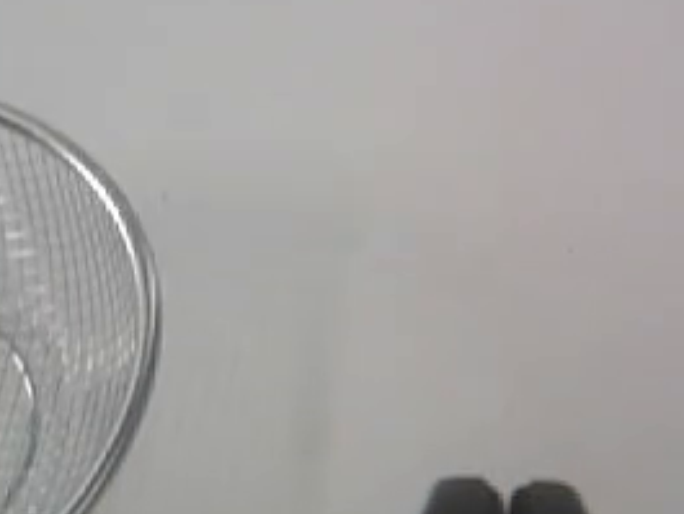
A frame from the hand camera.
Prompt: I'd like to know the distance between pixel (656, 396) and pixel (189, 133). In centimetres, please. Round it.
Response: 20 centimeters.

Prompt: How far is it from pixel (406, 448) over to pixel (339, 313)? In centimetres, please. Round it.
Response: 5 centimeters.

Prompt: Pixel (189, 133) — depth? In centimetres, please. Round it.
Response: 48 centimeters.

Prompt: What's the 3D distance pixel (287, 476) to pixel (29, 275)? In centimetres, please. Round it.
Response: 11 centimeters.

Prompt: What depth would a depth sensor at the camera report for pixel (406, 448)? In centimetres, please. Round it.
Response: 41 centimeters.

Prompt: Checking: how far is pixel (656, 396) from my camera right now? In centimetres, please. Round it.
Response: 41 centimeters.

Prompt: What's the z-distance of pixel (339, 313) from the camera? In centimetres, please. Round it.
Response: 44 centimeters.

